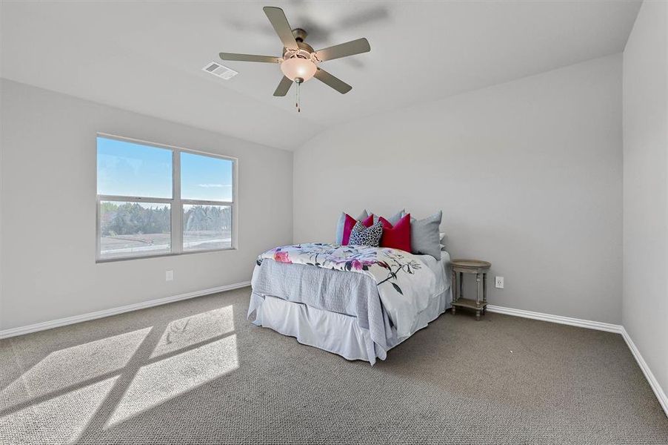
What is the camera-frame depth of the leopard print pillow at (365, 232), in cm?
331.6
